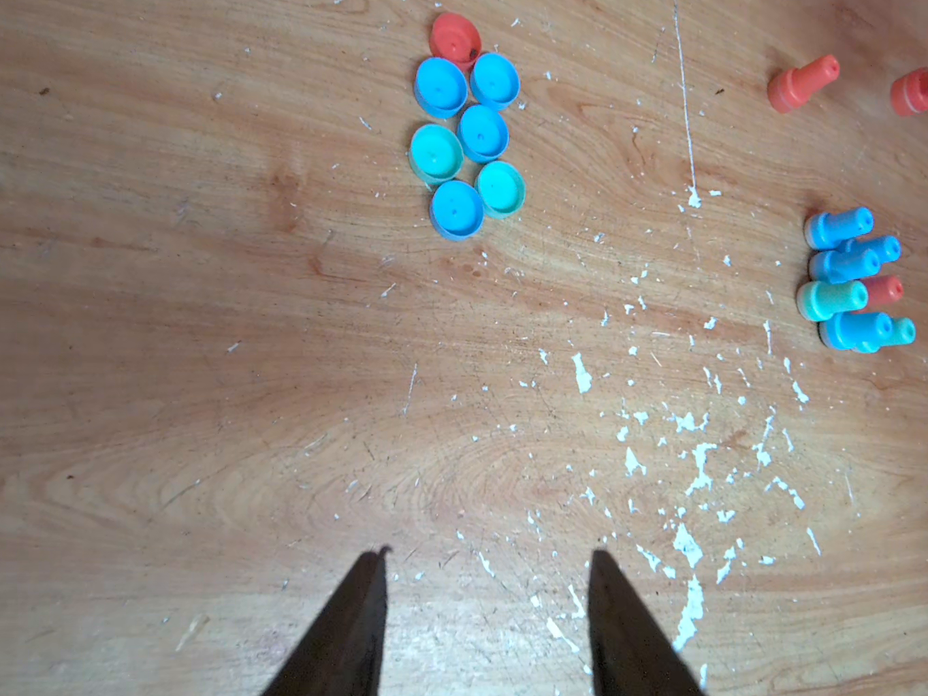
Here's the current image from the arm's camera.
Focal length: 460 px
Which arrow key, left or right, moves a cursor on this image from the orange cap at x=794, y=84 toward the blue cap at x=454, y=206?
left

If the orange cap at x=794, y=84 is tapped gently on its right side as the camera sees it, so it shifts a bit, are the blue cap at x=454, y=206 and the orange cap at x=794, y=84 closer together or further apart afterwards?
closer together

